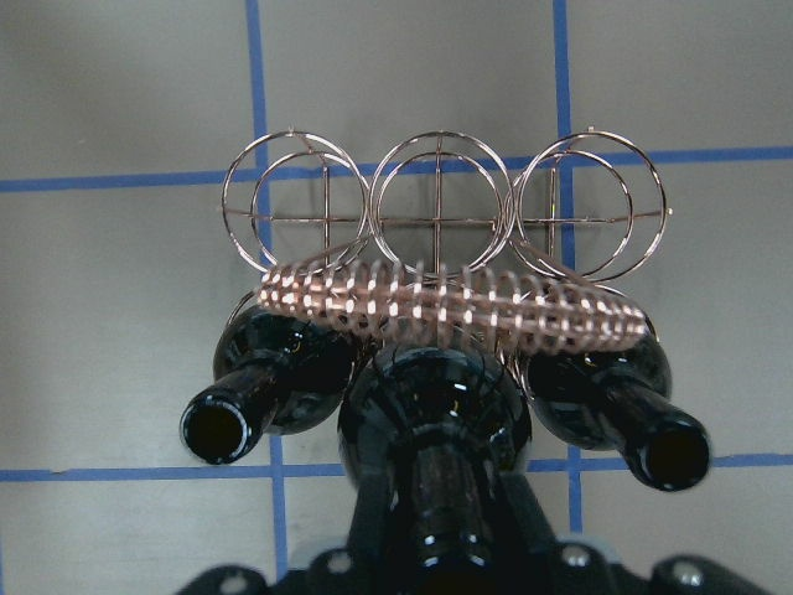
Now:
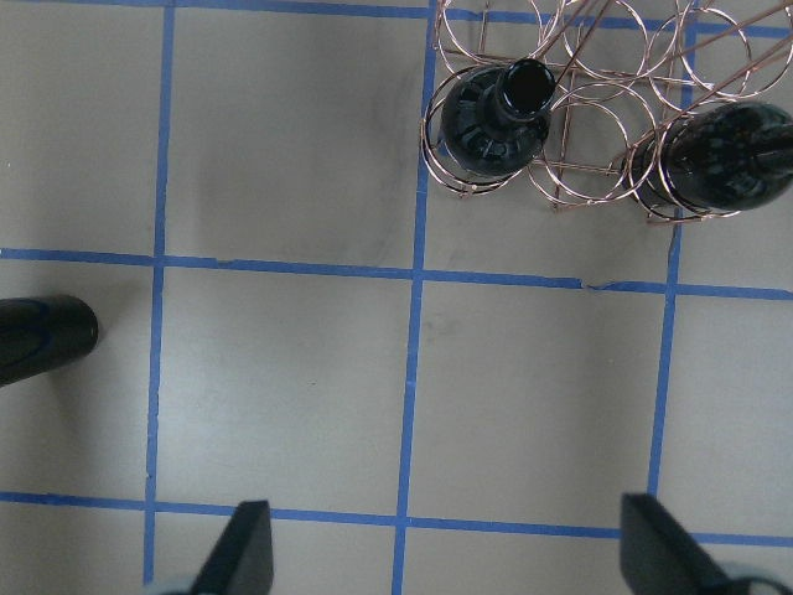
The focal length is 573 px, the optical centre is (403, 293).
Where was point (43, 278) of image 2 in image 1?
out of view
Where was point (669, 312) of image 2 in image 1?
[575, 492]
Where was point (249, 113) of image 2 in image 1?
[70, 305]
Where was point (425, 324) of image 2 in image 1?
[292, 527]
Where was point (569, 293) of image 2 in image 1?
hidden
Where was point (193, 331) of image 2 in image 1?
[34, 552]
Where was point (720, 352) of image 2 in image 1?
[641, 534]
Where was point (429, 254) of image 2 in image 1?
[288, 447]
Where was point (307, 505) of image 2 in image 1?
out of view
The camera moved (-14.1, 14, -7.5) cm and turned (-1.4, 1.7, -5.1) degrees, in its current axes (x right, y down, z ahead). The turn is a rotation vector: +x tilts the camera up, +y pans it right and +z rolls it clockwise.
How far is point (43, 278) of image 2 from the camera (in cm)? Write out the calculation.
Match in image 1: out of view, so can't triangulate
Depth by eye ≈ 54.3 cm
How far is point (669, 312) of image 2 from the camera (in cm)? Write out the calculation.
Match in image 1: (575, 492)
Lens distortion: small
Corrected for the turn = (575, 492) rotated by (1.4, -1.7, 5.1) degrees = (538, 488)
Parallax in y = 488 − 312 = 176 px
Pixels from centre = 488 − 293 = 195 px
Depth = (focal length × move down − pixels from centre × move ahead) ÷ parallax = (573 × 14 − 195 × (-7.5)) ÷ 176 = (8022 − (-1462.5)) ÷ 176 = 9484.5 ÷ 176 = 53.9 cm
